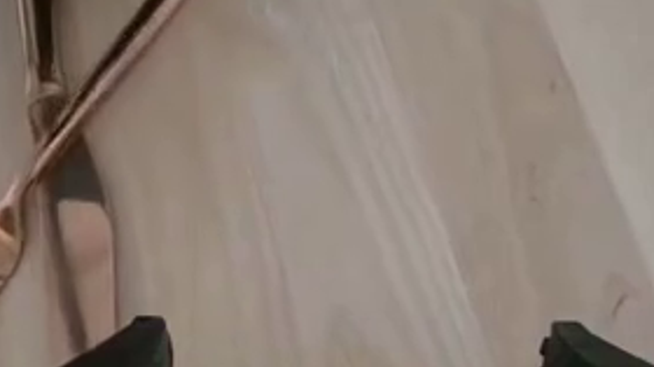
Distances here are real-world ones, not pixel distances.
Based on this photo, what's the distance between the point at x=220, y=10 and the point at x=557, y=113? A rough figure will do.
about 4 inches
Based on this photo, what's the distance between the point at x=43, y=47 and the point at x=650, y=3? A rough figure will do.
about 7 inches
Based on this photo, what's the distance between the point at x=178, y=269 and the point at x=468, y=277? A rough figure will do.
about 3 inches
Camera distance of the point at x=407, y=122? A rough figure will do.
about 9 inches
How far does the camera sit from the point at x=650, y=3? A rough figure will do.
about 9 inches
